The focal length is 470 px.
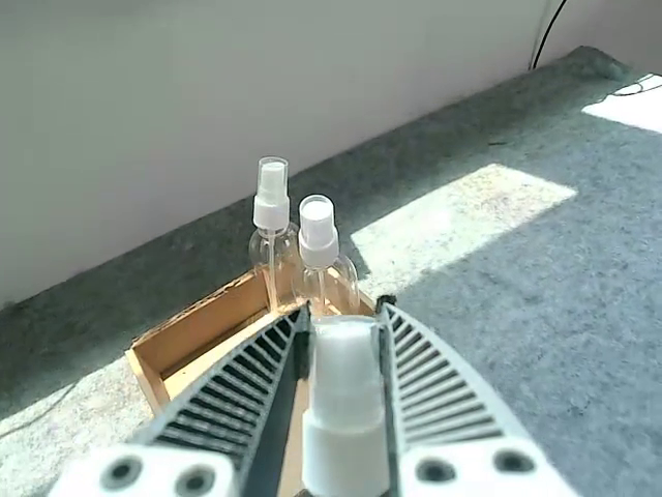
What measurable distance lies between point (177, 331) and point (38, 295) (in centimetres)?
17.7

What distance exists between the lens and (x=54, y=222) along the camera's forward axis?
0.401 m

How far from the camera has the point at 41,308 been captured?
41.5 centimetres

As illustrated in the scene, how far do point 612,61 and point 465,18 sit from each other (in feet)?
0.751

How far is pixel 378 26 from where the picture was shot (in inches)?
18.08

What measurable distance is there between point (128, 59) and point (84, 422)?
270 millimetres

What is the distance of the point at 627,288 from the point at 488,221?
4.72 inches

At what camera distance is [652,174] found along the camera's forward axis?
0.442 meters

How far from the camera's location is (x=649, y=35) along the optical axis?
72.2 cm

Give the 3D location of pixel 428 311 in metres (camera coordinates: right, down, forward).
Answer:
(0.076, 0.049, 0.361)

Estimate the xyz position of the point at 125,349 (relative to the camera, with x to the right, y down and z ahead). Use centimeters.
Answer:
(-16.3, 8.1, 37.2)

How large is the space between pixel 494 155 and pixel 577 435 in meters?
0.296

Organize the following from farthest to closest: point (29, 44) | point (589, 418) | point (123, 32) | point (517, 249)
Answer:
point (517, 249) > point (123, 32) > point (29, 44) > point (589, 418)

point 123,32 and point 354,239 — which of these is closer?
point 123,32

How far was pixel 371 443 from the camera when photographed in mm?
126

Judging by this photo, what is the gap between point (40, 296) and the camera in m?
0.424

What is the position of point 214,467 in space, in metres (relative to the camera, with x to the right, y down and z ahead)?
(-0.018, 0.035, 0.075)

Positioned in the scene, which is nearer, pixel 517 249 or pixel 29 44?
pixel 29 44

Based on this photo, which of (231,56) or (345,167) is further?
(345,167)

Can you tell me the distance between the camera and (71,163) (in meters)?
0.381

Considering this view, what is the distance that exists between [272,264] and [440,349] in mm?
216

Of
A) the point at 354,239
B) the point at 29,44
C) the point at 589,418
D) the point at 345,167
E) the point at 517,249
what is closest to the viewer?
the point at 589,418

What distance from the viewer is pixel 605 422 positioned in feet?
0.945
